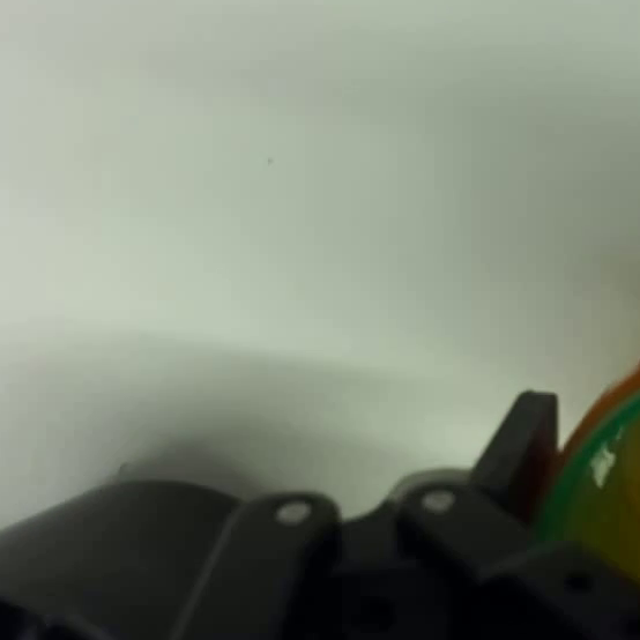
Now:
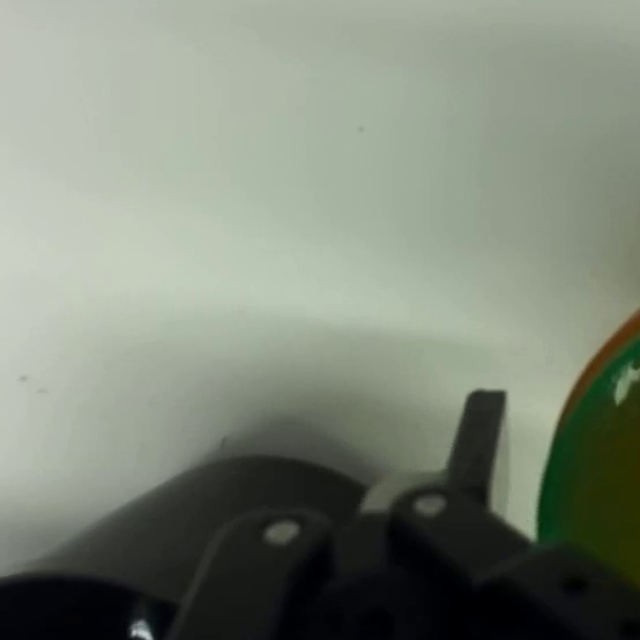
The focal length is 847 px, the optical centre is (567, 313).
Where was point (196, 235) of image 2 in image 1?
[107, 259]
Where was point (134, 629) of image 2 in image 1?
out of view
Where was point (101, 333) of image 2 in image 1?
[4, 355]
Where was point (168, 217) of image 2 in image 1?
[79, 242]
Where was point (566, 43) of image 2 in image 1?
[473, 87]
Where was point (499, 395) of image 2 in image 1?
on the gripper
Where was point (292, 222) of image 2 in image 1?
[204, 249]
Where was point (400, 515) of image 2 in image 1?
on the gripper
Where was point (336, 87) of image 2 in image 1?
[252, 121]
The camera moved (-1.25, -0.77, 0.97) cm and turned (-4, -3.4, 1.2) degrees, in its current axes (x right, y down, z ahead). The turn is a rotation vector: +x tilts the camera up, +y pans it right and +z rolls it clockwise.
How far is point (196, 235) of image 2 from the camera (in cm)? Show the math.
Match in image 1: (107, 259)
Lens distortion: small
Corrected for the turn = (107, 259) rotated by (4, 3.4, -1.2) degrees = (166, 211)
Parallax in x = 166 - 196 = -30 px
Pixels from centre = 166 - 567 = -401 px
Depth = (focal length * move right - pixels from centre * move ahead) / parallax = (847 * (-1.25) - (-401) * 0.97) / (-30) = (-1058.75 - (-388.97)) / (-30) = -669.78 / (-30) = 22.3 cm
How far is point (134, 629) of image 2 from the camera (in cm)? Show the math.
Match in image 1: out of view, so can't triangulate
Estimated depth ≈ 24.5 cm
